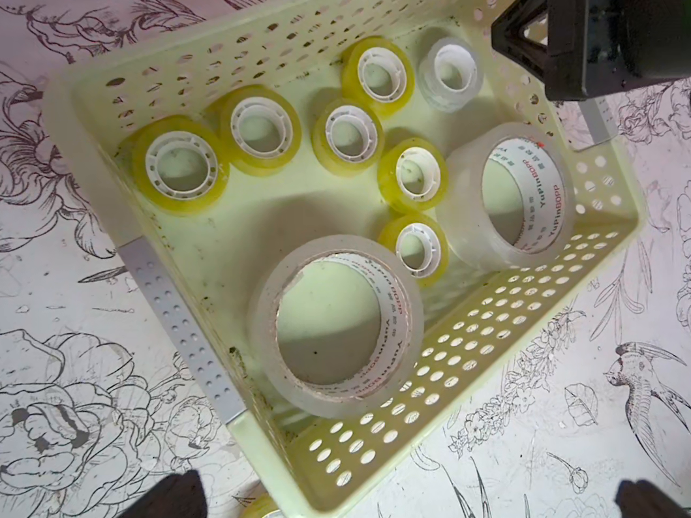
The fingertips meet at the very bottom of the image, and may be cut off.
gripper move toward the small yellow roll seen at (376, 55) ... left by 23 mm, up by 65 mm, forward by 262 mm
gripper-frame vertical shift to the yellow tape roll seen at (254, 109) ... up by 40 mm
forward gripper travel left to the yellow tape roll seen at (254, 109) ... 214 mm
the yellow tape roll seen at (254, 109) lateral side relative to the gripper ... left
